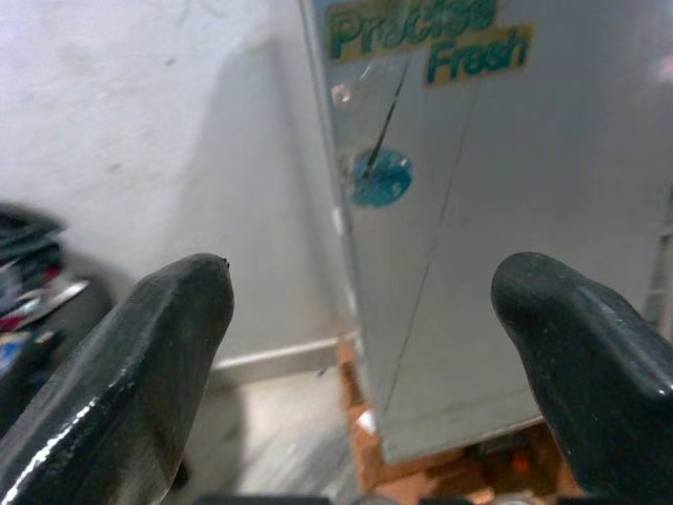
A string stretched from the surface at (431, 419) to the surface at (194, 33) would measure 80 centimetres.
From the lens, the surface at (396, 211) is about 48 centimetres away.
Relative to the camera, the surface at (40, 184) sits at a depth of 88 centimetres.
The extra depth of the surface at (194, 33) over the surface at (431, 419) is 14 centimetres.
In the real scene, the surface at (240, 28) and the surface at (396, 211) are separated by 56 centimetres, point to point.
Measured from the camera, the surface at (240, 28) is 80 centimetres away.
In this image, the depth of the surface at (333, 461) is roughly 93 centimetres.
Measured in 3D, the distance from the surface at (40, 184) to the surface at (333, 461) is 85 centimetres.
